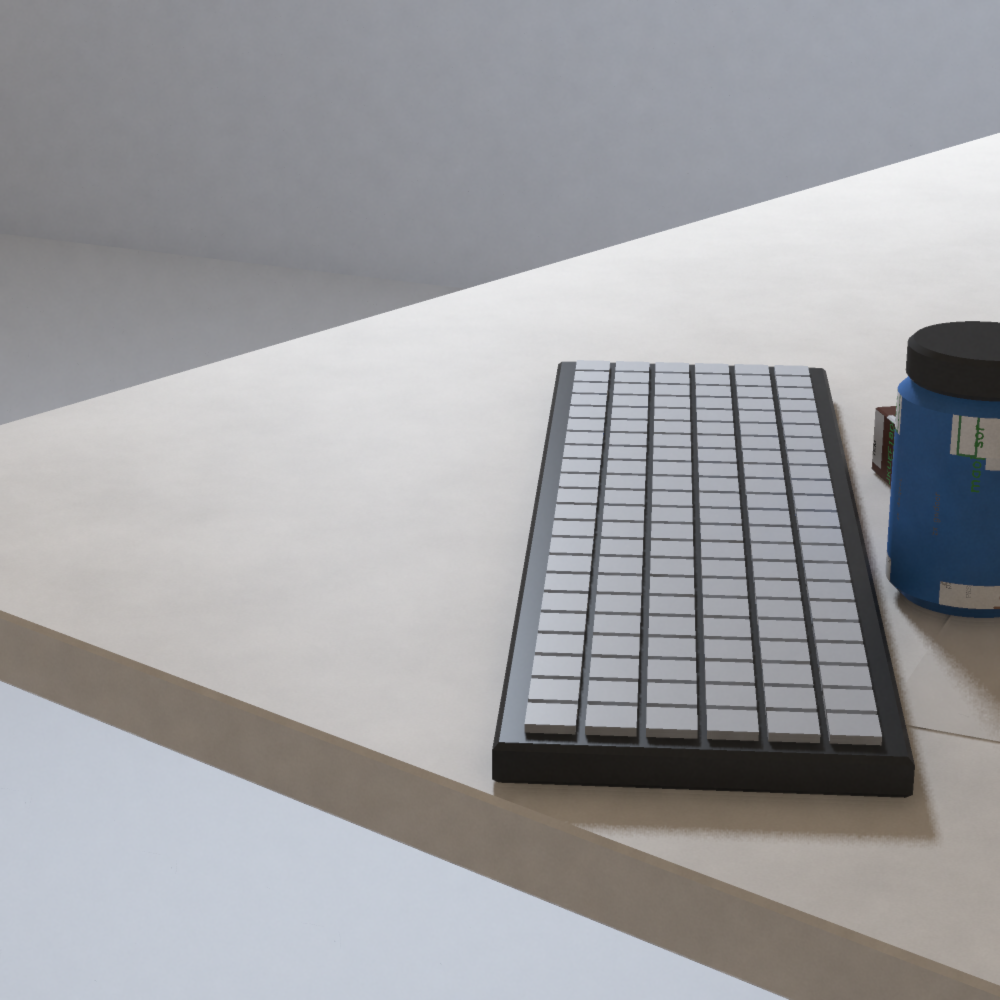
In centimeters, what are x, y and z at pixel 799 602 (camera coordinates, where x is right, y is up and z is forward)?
(10.6, -3.6, 81.2)

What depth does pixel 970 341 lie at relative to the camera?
2.732 ft

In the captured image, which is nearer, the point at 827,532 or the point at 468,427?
the point at 827,532

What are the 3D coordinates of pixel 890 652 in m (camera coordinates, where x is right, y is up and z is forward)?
(0.139, -0.054, 0.813)

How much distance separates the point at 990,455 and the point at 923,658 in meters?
0.08

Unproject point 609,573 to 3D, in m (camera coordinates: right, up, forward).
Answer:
(0.040, -0.027, 0.839)

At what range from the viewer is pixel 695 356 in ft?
3.85

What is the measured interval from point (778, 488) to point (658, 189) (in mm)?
3910

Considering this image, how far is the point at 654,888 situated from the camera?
0.67m

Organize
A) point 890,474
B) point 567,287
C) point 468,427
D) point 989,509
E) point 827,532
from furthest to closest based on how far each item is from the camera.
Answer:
point 567,287, point 468,427, point 890,474, point 827,532, point 989,509

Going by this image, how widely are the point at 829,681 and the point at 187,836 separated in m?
1.96

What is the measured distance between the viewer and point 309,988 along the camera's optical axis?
231.8cm

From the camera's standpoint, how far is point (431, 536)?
92.3 centimetres

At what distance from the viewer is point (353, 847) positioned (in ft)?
8.53

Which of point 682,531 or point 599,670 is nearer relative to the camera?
point 599,670

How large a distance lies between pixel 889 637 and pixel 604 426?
0.23 m

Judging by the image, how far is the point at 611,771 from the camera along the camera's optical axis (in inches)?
27.89

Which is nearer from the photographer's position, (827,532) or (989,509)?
(989,509)

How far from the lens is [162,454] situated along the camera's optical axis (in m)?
1.02

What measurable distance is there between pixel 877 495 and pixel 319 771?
325 mm

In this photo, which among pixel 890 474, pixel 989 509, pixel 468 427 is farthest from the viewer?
pixel 468 427

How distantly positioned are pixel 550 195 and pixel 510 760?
4242 mm

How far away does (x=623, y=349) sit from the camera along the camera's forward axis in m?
1.19
